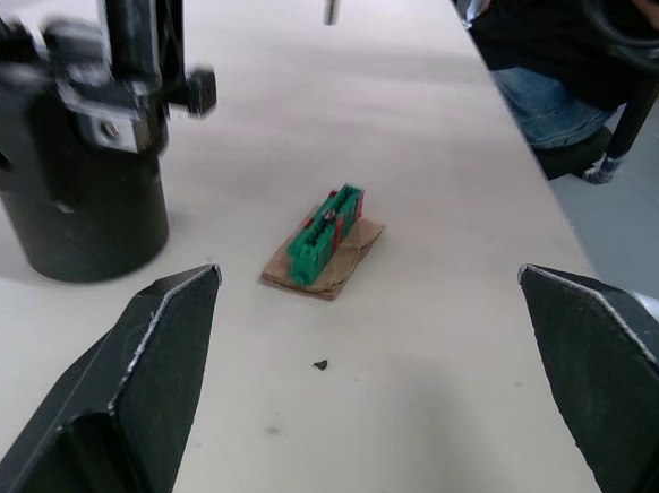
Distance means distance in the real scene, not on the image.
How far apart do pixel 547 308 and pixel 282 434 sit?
0.069 meters

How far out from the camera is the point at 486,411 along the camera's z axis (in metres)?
0.121

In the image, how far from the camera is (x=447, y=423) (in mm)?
117

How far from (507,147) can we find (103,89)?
222mm

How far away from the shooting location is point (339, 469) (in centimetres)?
10.5

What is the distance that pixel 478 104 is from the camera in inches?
12.31

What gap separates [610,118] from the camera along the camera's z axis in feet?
3.090

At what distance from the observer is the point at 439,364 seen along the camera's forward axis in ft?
0.434

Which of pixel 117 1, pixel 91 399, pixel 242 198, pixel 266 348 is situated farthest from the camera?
pixel 242 198

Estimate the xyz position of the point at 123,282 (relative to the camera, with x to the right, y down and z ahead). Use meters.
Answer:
(-0.068, 0.012, 0.150)

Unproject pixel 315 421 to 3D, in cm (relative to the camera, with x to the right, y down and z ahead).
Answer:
(-0.4, 4.5, 11.5)

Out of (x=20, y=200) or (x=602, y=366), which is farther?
(x=20, y=200)

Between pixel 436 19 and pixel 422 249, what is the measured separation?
0.425m

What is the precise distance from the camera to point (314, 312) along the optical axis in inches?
5.71

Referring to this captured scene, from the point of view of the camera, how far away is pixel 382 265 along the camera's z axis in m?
0.167

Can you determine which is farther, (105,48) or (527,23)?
(527,23)
